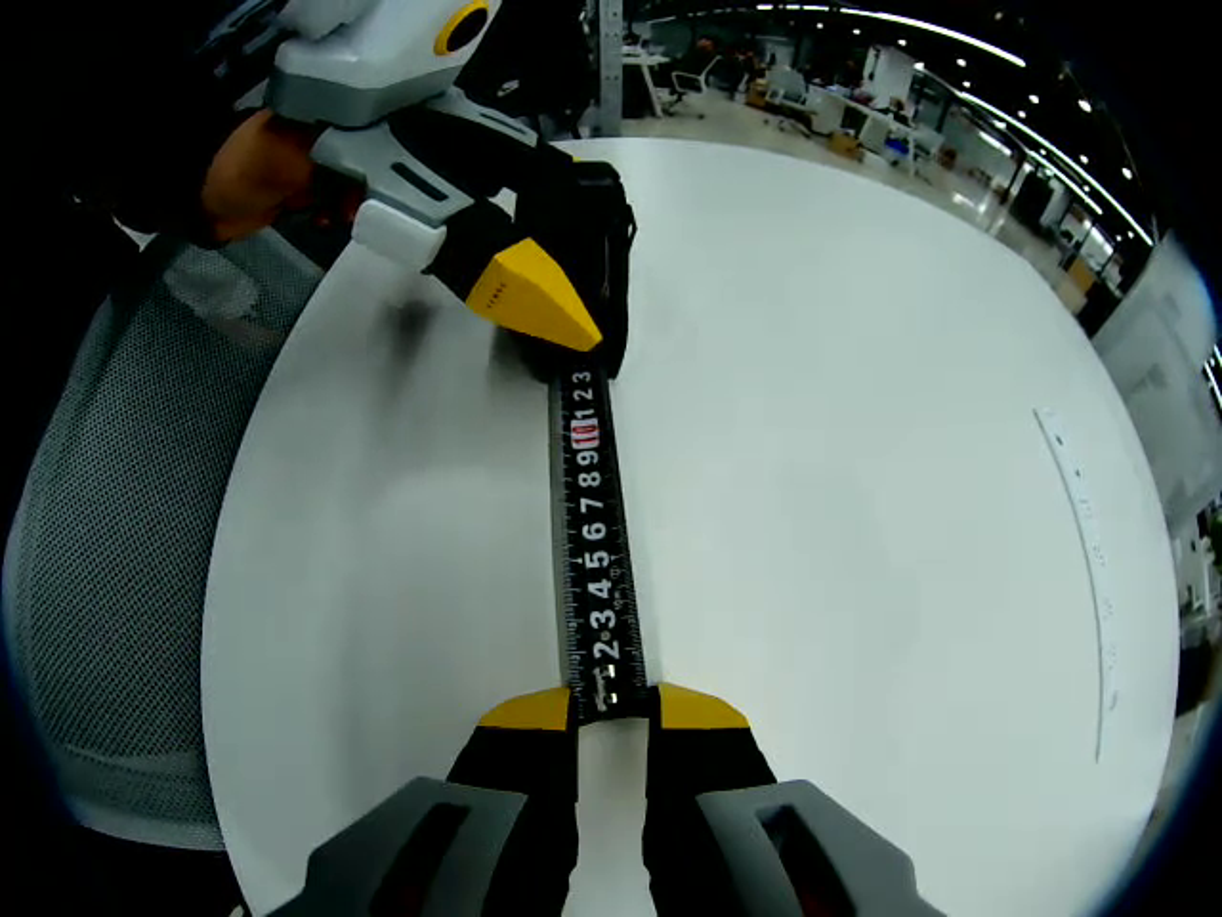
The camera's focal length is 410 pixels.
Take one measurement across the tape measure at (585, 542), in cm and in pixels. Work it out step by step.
Real size ≈ 2.3 cm
Edges: (558, 546), (626, 538)
Size in pixels = √((626 − 558)² + (546 − 538)²) = 68 px
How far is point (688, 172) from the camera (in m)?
0.26
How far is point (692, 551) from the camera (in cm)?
14.1
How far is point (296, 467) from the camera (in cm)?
15.6
